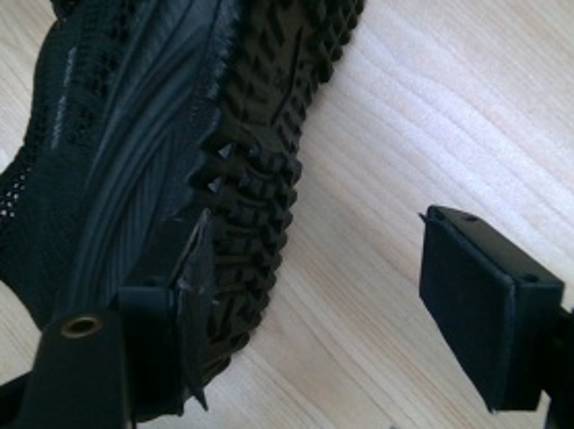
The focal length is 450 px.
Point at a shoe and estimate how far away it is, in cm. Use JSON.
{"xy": [190, 48], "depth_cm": 11.9}
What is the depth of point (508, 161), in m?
0.193
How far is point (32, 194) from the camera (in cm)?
15.6
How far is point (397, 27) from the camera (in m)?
0.202
